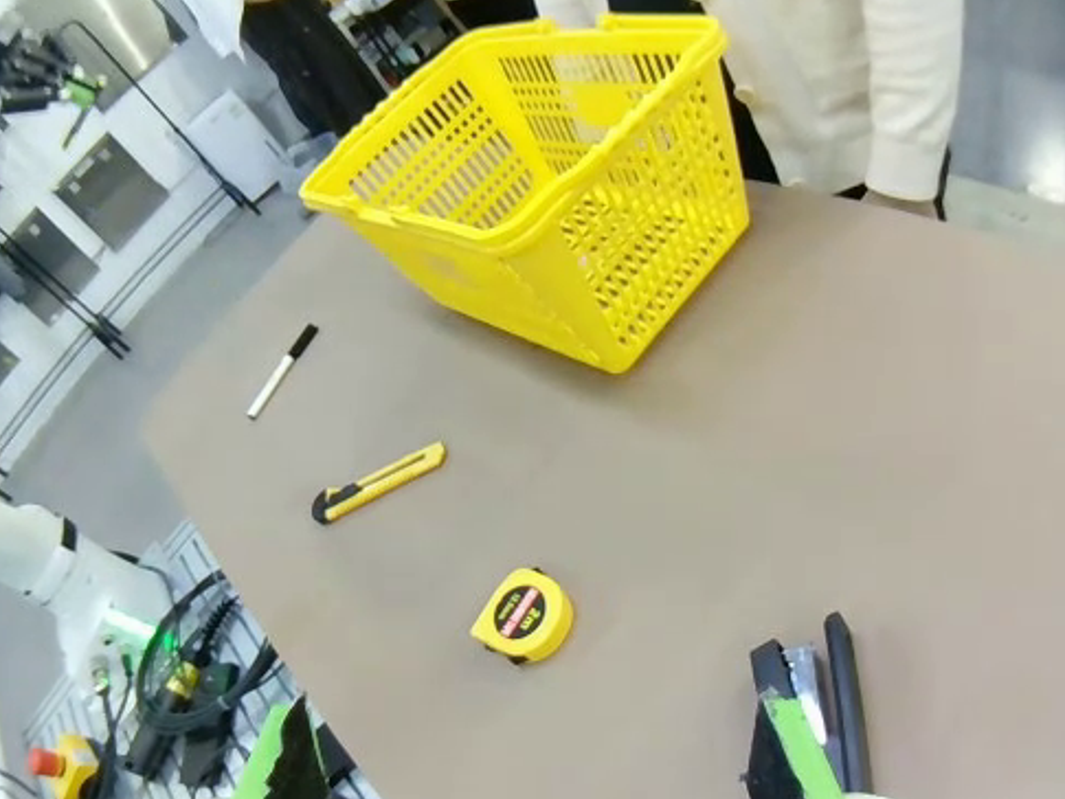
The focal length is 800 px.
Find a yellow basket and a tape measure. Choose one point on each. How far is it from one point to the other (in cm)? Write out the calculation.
Yellow basket: pixel (536, 251), depth ≈ 49.3 cm
Tape measure: pixel (528, 620), depth ≈ 51.5 cm
Gap in the image plane ≈ 23.7 cm
Depth gap = 51.5 - 49.3 = 2.2 cm
Straight-line distance = √(gap in the image plane² + depth gap²) = √(23.7² + 2.2²) = 23.8 cm
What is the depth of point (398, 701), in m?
0.557
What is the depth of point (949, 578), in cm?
40.7
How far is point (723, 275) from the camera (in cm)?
63.1
